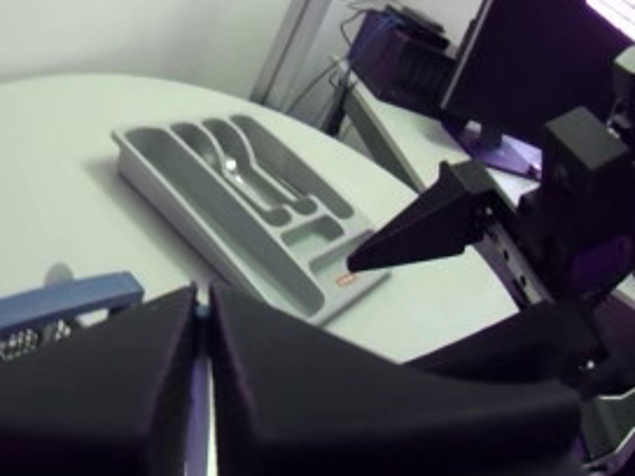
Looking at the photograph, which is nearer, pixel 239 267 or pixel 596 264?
pixel 596 264

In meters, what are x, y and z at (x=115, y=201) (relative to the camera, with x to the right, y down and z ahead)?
(-0.253, -0.043, 0.630)

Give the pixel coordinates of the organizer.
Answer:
(155,173)

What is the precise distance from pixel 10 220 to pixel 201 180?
260mm

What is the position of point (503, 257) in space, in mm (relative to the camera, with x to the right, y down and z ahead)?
(105, 13, 285)

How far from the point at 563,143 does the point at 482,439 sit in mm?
212

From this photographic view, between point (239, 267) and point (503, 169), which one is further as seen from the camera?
point (503, 169)

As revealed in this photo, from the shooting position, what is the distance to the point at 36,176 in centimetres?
58.8

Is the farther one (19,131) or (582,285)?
(19,131)

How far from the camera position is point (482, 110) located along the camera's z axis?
52.46 inches

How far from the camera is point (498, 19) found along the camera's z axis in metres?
1.18

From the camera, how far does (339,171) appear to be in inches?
38.60

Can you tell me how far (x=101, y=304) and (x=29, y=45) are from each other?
26.84 inches

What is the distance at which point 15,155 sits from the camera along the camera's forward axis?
0.60 metres

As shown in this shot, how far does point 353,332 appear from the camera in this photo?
2.145 feet

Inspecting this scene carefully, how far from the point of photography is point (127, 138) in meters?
0.66

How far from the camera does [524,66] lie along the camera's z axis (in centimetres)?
128.8

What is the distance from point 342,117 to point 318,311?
1.11 metres
